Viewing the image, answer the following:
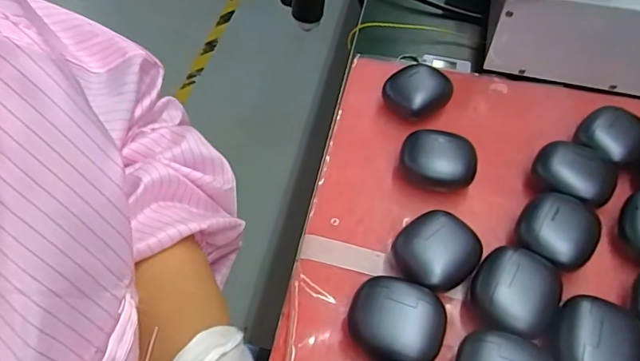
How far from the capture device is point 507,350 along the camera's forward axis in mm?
272

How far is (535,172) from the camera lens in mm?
365

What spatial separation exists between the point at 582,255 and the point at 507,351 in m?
0.09

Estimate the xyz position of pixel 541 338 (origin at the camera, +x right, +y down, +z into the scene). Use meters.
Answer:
(0.131, 0.093, 0.287)

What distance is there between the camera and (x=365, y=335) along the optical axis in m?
0.29

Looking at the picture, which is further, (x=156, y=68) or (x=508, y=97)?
(x=508, y=97)

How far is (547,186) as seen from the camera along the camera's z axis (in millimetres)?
355

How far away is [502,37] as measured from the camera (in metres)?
0.43

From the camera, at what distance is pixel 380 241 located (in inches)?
13.58

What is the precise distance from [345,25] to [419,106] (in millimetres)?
1371

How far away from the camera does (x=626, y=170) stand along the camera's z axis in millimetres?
367

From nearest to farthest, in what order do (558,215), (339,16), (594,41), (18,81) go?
(18,81) < (558,215) < (594,41) < (339,16)

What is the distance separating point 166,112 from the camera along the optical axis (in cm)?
31.6

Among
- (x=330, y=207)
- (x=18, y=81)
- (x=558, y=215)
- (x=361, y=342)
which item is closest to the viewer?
(x=18, y=81)

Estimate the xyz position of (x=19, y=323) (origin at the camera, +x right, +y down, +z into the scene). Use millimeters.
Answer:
(-90, 43, 146)

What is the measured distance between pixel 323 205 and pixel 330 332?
10.0 centimetres

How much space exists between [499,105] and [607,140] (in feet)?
0.30

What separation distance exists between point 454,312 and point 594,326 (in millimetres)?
80

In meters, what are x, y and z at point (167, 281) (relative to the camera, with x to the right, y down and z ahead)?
(-0.071, 0.047, 0.225)

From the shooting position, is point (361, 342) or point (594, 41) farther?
point (594, 41)

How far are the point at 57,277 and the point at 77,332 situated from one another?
22mm

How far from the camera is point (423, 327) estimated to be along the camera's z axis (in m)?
0.28

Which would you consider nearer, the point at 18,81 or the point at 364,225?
the point at 18,81
